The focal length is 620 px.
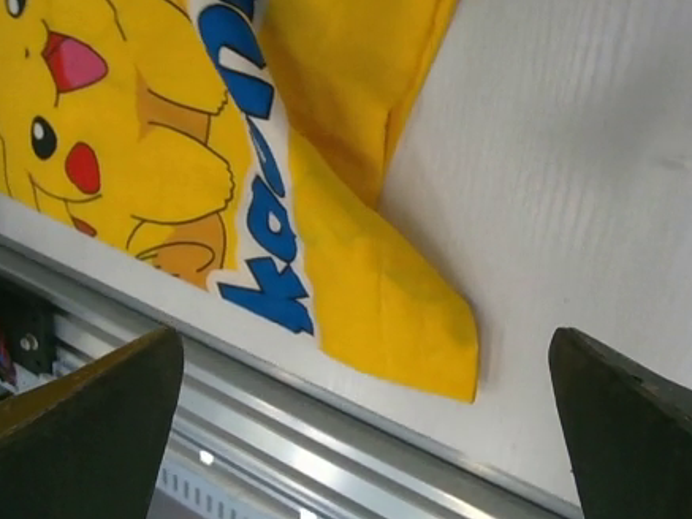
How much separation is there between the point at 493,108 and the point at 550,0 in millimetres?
47

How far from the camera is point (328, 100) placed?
29.4 centimetres

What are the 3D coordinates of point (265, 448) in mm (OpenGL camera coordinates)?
(-52, -122, -406)

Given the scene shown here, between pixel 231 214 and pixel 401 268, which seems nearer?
pixel 401 268

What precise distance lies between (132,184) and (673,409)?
1.169ft

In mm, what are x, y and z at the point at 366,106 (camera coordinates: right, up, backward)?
(10, 70, -285)

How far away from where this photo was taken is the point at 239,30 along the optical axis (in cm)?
26.9

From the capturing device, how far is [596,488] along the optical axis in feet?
0.386

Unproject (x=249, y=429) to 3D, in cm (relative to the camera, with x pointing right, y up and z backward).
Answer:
(-6.2, -11.0, -40.8)

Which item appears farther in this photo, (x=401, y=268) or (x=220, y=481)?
(x=220, y=481)

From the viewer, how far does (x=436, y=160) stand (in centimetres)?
27.8

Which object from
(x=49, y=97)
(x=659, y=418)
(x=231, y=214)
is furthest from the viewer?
(x=49, y=97)

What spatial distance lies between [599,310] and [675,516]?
184 millimetres

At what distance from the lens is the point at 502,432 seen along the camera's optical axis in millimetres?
305

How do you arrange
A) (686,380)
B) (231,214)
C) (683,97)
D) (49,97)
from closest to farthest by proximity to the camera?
(683,97)
(686,380)
(231,214)
(49,97)

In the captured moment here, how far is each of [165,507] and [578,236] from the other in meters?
0.387

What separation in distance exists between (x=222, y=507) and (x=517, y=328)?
275mm

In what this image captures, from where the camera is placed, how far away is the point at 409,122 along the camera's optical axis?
0.915ft

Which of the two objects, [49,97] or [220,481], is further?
[220,481]

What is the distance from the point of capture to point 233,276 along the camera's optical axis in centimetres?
37.0

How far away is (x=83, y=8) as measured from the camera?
364 millimetres

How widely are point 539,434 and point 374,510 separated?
0.126 m

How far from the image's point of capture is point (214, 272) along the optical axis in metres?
0.377
